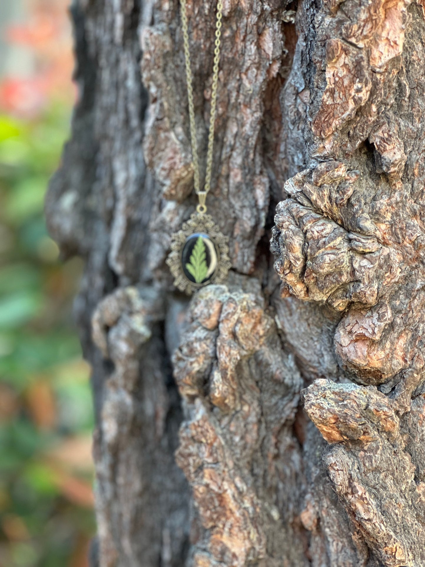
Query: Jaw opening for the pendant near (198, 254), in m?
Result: About 0.027 m.
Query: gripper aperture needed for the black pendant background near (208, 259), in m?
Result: Maybe 0.017 m.
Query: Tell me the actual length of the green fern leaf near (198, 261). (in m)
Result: It measures roughly 0.021 m.
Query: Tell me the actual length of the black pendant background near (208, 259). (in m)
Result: 0.024 m.
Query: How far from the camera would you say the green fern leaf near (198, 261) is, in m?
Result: I'd estimate 0.365 m.
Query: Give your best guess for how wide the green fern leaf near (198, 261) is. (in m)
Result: Just about 0.009 m.
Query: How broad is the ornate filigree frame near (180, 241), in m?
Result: That'd be about 0.028 m.
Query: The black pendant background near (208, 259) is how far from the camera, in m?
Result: 0.366 m, roughly.
